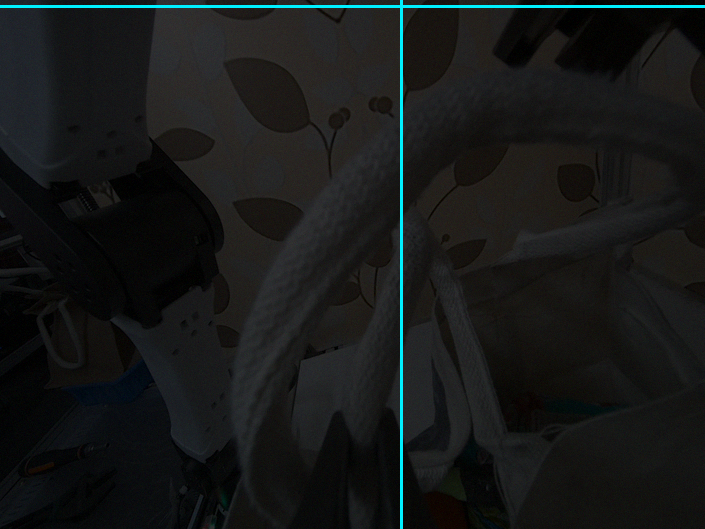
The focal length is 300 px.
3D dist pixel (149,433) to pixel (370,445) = 69.0 centimetres
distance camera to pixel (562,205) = 61.3 centimetres
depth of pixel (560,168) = 58.2 centimetres
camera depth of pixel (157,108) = 51.6 centimetres
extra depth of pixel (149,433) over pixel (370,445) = 50.9 centimetres
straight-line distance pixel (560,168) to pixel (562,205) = 7.5 centimetres
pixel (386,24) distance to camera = 47.7 centimetres
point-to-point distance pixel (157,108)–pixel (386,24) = 40.9 centimetres
